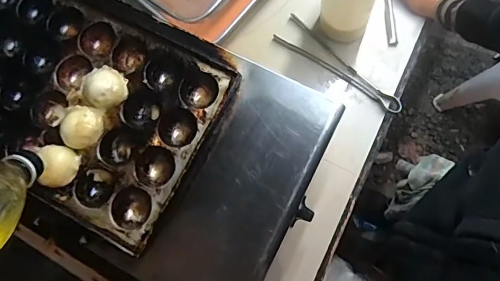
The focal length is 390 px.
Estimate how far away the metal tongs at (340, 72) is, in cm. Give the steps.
Edges: (274, 34), (394, 114)
True size ≈ 22.4 cm
Size in pixels = √((394 − 274)² + (114 − 34)²) = 144 px
Depth = focal length × true size / size in pixels = 390 × 22.4 / 144 = 60.7 cm
